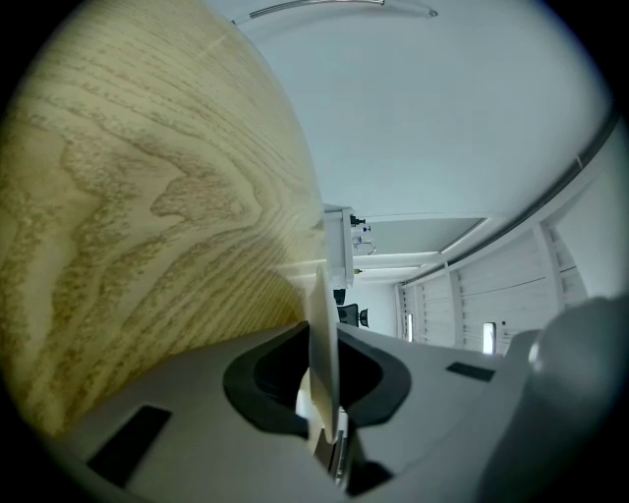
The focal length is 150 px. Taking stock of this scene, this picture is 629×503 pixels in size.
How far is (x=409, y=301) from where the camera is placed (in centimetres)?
373.8

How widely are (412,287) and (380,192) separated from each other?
3918 millimetres

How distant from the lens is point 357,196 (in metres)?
0.848

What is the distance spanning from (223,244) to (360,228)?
38.46 inches

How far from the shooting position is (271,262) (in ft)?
0.363

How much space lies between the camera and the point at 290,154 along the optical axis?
178mm

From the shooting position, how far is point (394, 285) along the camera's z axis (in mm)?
4150

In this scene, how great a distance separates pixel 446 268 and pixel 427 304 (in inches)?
52.36

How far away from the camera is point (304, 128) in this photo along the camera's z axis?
0.475 metres

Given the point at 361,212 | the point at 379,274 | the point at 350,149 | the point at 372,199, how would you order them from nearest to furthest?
the point at 350,149, the point at 372,199, the point at 361,212, the point at 379,274

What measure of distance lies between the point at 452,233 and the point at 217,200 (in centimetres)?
229.6

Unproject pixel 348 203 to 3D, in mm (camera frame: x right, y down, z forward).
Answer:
(218, -305, 914)

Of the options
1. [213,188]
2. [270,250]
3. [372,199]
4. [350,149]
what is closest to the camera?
[213,188]

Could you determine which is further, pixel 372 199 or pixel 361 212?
pixel 361 212

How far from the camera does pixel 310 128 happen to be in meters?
0.476

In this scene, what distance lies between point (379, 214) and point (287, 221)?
103.0 centimetres

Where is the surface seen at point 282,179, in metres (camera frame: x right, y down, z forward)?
(-0.033, -0.076, 0.145)

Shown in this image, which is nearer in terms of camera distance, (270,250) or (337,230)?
(270,250)

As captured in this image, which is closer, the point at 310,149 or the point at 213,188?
the point at 213,188

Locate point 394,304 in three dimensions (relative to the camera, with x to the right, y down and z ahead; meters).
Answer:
(2.393, 1.583, 3.979)

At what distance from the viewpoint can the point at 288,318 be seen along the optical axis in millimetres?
127

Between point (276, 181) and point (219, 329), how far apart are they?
12.8 cm

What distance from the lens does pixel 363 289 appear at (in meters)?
4.236
